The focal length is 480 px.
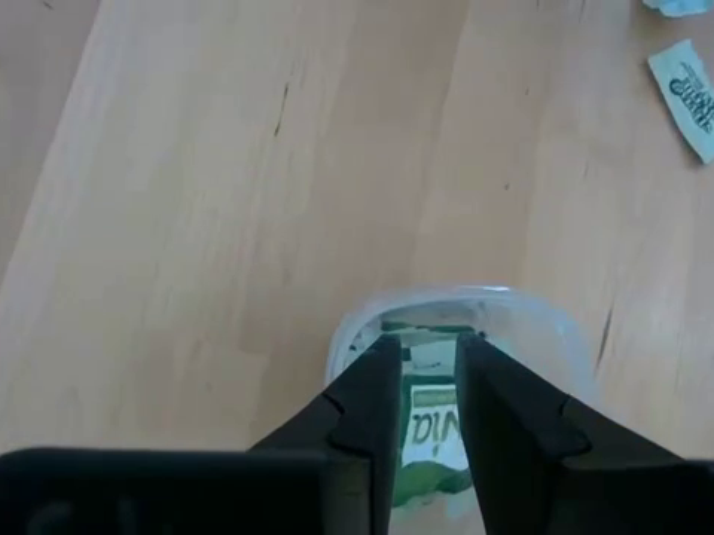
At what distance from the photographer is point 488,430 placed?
0.08 m

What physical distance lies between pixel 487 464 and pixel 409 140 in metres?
0.15

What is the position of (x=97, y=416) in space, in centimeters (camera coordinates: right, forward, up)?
(-8.7, 16.1, -5.0)

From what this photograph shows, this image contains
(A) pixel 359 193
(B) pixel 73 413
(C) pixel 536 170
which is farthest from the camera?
(C) pixel 536 170

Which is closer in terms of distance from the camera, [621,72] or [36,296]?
[36,296]

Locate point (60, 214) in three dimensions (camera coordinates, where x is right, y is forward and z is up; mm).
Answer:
(-102, 166, 18)

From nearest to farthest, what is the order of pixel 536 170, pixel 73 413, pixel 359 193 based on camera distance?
1. pixel 73 413
2. pixel 359 193
3. pixel 536 170

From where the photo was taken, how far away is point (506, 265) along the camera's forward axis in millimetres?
205

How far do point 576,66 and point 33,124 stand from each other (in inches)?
9.01

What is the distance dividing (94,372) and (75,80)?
0.338ft

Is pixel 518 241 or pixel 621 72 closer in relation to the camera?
pixel 518 241

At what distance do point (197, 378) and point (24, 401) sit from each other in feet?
0.17

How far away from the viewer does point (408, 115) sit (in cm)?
20.3

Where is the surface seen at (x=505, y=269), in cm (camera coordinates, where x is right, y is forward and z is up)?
(6.3, 20.4, -0.1)

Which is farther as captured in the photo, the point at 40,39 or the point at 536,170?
the point at 536,170

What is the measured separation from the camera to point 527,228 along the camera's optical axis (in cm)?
20.9

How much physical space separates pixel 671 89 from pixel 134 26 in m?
0.25

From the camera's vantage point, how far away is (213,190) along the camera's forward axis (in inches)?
7.08

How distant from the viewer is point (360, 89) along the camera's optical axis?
0.653 ft

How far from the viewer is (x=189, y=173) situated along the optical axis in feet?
0.59

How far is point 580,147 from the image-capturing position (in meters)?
0.22

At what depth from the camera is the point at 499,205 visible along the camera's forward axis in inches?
8.17

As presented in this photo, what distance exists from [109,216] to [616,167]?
219mm
